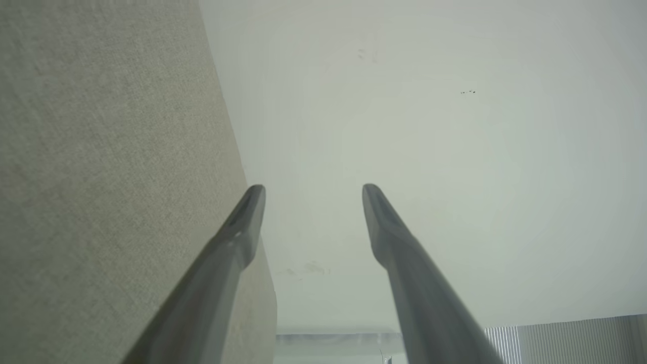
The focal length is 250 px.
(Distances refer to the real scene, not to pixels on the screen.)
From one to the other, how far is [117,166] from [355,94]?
0.49 metres

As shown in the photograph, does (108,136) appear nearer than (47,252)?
No

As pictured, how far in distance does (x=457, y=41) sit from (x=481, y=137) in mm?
253

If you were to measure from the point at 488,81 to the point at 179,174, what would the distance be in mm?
642

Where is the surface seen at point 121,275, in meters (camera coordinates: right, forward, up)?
(-0.141, 0.170, -0.073)

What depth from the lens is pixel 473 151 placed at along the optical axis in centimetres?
64.8

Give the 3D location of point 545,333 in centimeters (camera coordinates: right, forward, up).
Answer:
(93.2, 95.9, -66.6)

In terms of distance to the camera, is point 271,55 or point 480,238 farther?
point 480,238

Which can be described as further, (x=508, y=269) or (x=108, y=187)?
(x=508, y=269)

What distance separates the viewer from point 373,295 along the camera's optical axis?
1.00 m

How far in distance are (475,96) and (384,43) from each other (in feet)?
0.83

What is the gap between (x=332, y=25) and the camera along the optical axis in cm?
49.1

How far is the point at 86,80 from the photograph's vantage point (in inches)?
5.86

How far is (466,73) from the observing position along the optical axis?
0.54m

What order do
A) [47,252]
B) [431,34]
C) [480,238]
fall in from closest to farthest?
[47,252] → [431,34] → [480,238]

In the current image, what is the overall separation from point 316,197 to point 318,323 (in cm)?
74.7

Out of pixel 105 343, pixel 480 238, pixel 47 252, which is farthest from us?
pixel 480 238

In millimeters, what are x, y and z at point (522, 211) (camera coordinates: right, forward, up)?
(639, 763, -123)

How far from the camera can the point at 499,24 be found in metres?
0.49

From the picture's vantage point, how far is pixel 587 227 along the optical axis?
2.655 feet

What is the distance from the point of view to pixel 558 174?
687 mm

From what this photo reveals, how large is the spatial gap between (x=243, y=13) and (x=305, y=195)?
0.47 m

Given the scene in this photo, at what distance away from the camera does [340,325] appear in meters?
1.07
